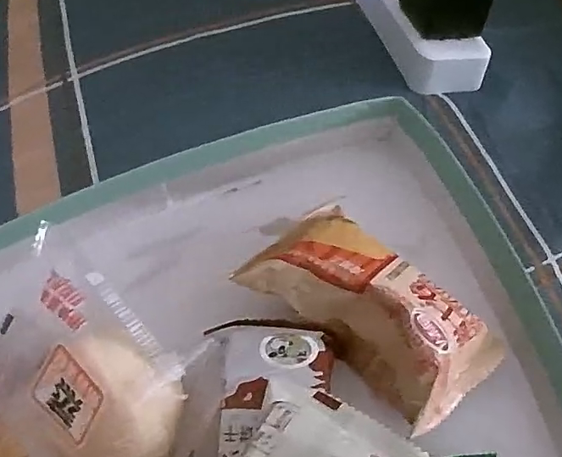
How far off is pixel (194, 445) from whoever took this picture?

Around 17.2 centimetres.

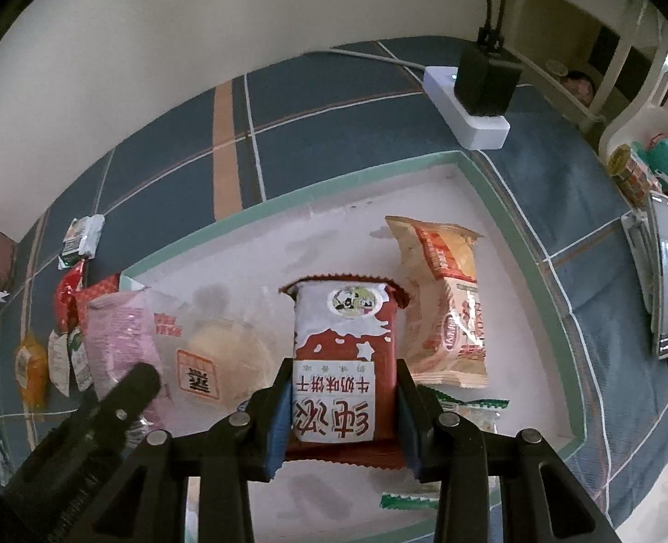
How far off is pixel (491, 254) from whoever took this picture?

Around 17.8 centimetres.

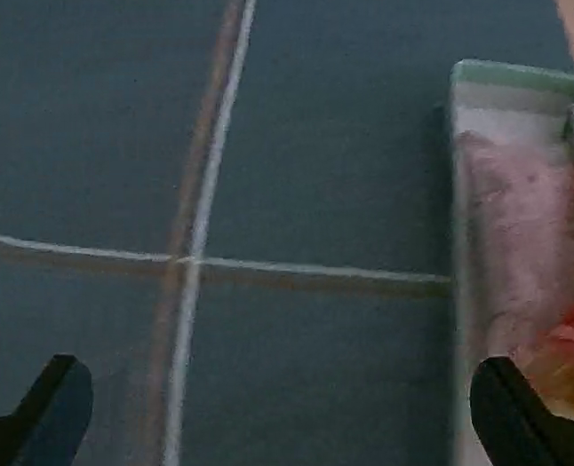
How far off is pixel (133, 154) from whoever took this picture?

Around 24.4 centimetres.

